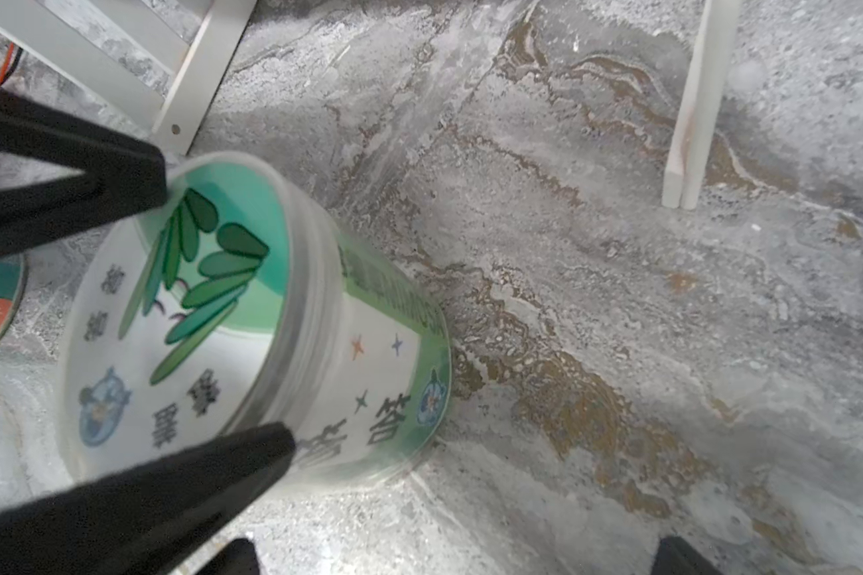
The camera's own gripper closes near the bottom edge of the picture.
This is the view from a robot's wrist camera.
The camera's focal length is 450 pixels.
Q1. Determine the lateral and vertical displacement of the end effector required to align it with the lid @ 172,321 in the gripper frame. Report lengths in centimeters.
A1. left by 6.9 centimeters, up by 3.9 centimeters

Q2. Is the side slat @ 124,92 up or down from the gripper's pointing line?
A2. up

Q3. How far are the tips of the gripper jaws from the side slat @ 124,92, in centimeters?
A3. about 30.0 centimeters

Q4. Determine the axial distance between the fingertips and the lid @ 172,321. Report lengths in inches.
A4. about 1.2 inches

